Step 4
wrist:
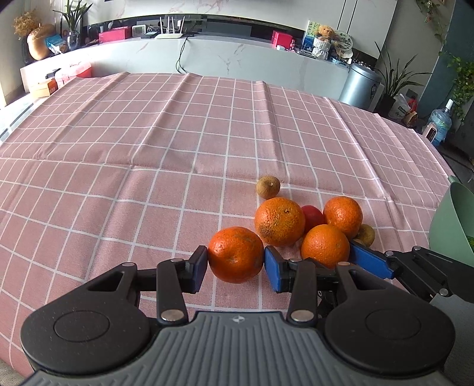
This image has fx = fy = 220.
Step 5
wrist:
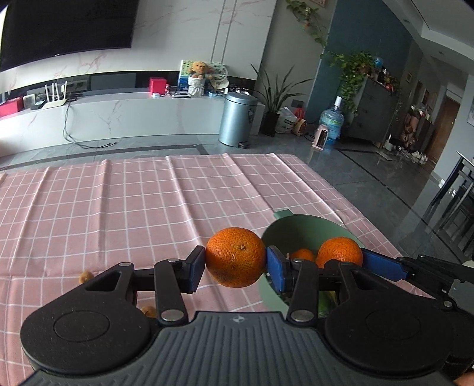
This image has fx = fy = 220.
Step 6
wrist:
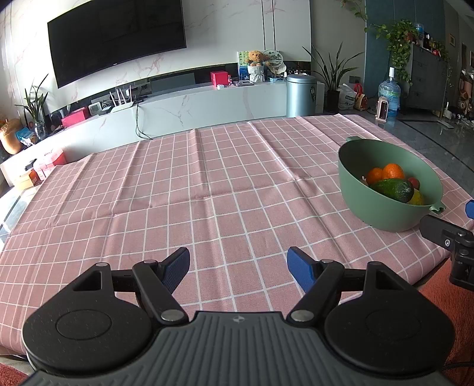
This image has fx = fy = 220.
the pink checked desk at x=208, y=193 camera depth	0.39 meters
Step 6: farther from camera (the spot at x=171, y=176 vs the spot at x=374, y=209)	The spot at x=171, y=176
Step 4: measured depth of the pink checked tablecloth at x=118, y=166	0.24 meters
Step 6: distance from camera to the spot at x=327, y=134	0.57 meters
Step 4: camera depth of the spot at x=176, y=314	0.06 meters
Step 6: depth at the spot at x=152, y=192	0.41 meters
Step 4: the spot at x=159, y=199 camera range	0.22 meters
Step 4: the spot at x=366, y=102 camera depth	1.32 meters
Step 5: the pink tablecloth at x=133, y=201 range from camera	0.41 meters
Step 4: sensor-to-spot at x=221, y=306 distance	0.16 meters
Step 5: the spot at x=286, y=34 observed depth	1.72 meters
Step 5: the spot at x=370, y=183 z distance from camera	1.80 meters
